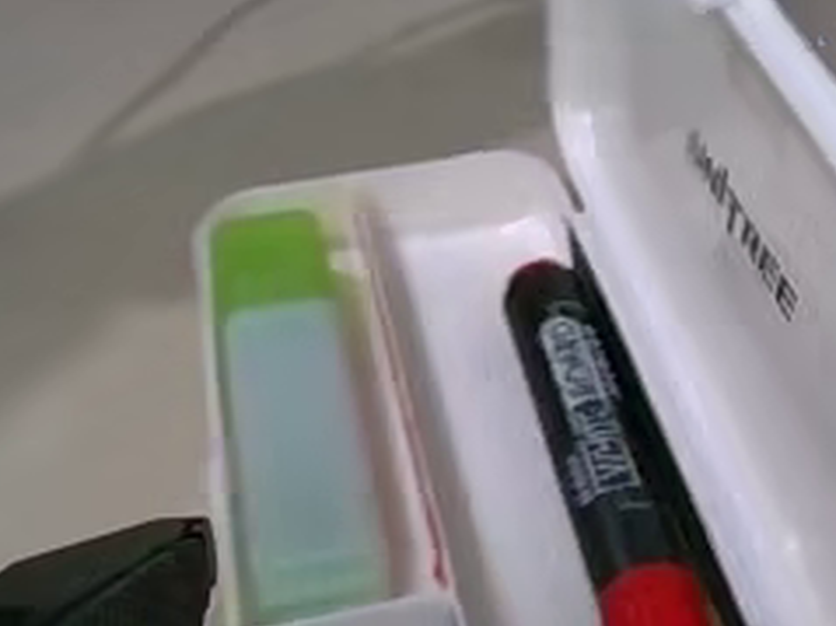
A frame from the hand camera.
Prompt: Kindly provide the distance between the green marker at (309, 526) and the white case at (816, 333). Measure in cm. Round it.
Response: About 10 cm, straight-line.

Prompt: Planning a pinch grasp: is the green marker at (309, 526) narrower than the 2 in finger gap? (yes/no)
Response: Yes

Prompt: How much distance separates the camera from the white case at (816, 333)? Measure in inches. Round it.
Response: Roughly 8 in.

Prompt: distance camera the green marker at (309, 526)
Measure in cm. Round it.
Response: 25 cm, roughly.

